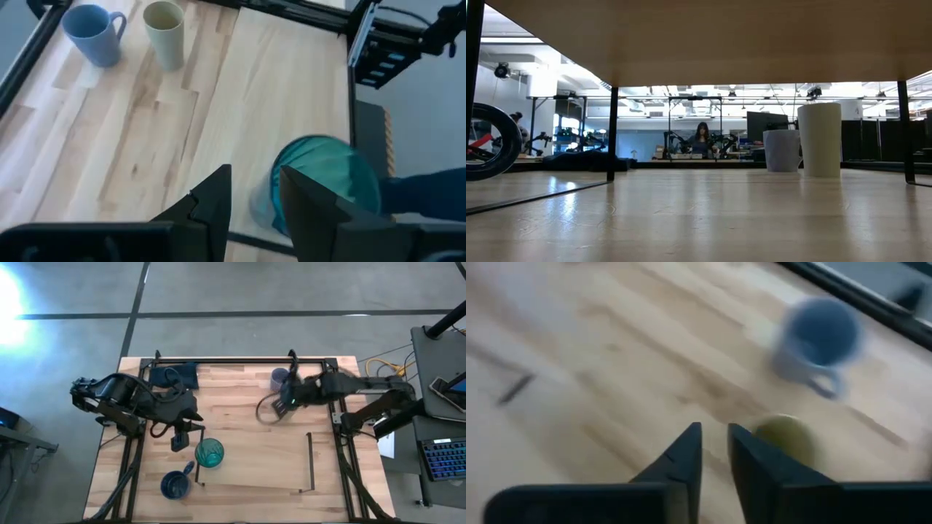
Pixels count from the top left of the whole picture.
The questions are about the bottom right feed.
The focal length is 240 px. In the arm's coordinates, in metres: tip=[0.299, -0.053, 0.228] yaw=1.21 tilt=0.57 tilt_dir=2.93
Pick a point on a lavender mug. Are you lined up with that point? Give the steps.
Lavender mug: at (823, 335)
Where the gripper would land: (720, 439)
Gap right in the image ≈ 0.141 m
Gap up in the image ≈ 0.138 m
Image right, in the arm's axes = (cos(yaw), sin(yaw)) = (cos(1.21), sin(1.21)) = (0.353, 0.936)
Image up, in the arm's axes = (-sin(yaw), cos(yaw)) = (-0.936, 0.353)
Move = gap right × image right + gap up × image up = 0.141 × (0.353, 0.936) + 0.138 × (-0.936, 0.353) = (-0.079, 0.181) m
Goal = tip + move = (0.299, -0.053) + (-0.079, 0.181) = (0.220, 0.128) m
Distance to move = √((-0.079)² + 0.181²) = 0.197 m
Lined up (within 0.02 m)? 0.197 ≥ 0.02, so no
